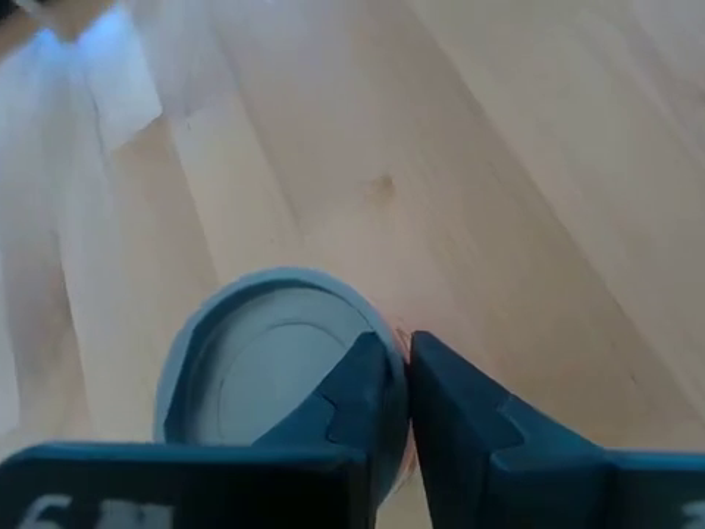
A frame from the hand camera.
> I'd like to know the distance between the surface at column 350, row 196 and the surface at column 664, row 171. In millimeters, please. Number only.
107
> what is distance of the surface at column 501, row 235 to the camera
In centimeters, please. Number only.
16.5
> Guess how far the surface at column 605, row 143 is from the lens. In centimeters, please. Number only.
15.8
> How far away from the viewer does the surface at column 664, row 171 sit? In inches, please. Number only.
5.9
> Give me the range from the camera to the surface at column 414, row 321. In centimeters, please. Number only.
17.1
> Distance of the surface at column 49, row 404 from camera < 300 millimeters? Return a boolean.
true
